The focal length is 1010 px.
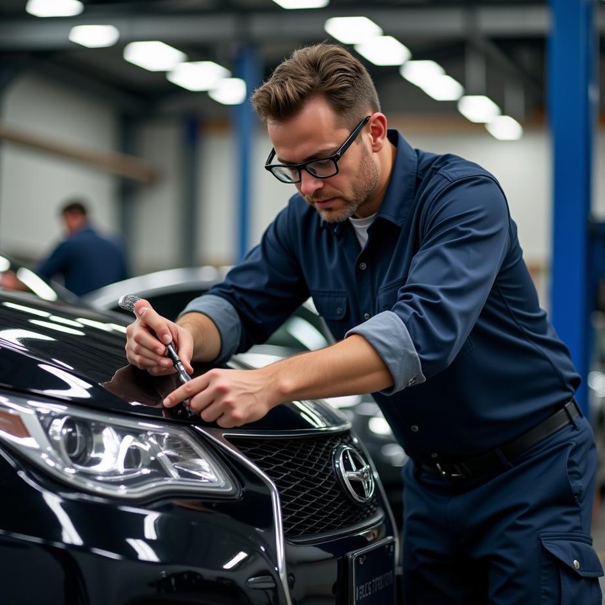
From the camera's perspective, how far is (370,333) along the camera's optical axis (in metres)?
1.54

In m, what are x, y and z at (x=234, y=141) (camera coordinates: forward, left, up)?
(17.89, 1.19, 2.83)

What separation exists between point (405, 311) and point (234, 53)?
9985 mm

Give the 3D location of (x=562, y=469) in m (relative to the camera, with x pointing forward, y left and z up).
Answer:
(1.90, -0.49, -0.31)

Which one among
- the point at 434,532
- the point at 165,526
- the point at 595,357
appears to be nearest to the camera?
the point at 165,526

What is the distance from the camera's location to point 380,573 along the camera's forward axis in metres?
1.87

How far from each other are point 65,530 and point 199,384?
0.29 metres

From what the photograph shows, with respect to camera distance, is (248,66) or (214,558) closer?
(214,558)

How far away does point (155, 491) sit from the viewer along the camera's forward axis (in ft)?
4.82

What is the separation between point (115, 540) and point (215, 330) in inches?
28.3

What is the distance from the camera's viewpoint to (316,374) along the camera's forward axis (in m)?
1.52

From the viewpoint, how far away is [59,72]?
16.0 m

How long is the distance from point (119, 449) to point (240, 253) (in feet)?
31.5

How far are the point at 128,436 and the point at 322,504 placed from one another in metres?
0.41

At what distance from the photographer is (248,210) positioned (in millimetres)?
11228

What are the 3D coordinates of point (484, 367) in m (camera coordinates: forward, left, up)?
(1.85, -0.33, -0.12)

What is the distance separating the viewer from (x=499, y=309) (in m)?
1.86

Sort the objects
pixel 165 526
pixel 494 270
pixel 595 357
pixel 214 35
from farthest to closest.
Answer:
pixel 214 35, pixel 595 357, pixel 494 270, pixel 165 526

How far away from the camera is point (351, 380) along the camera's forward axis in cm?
154

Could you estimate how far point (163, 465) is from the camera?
1525 millimetres

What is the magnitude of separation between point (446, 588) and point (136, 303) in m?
0.86

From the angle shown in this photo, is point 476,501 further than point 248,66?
No
